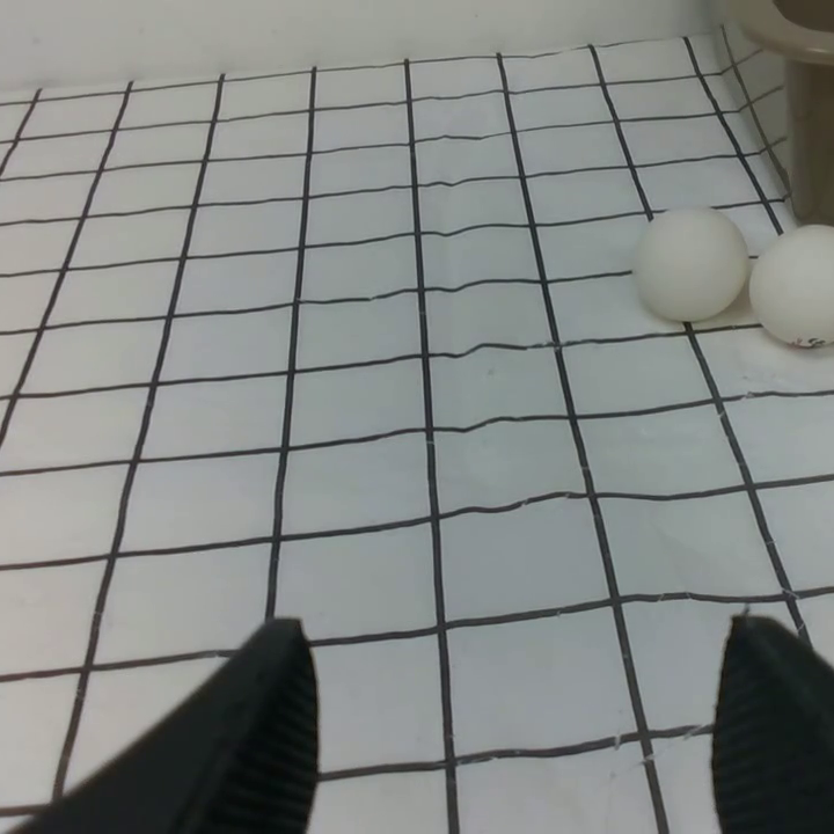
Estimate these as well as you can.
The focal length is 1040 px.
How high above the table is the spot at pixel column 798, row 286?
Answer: It's 0.027 m up.
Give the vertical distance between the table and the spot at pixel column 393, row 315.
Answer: Its height is 0.000 m.
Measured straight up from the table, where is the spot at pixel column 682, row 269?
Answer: Its height is 0.024 m.
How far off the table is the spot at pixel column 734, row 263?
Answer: Its height is 0.024 m.
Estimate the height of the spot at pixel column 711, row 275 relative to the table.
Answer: It's 0.022 m up.
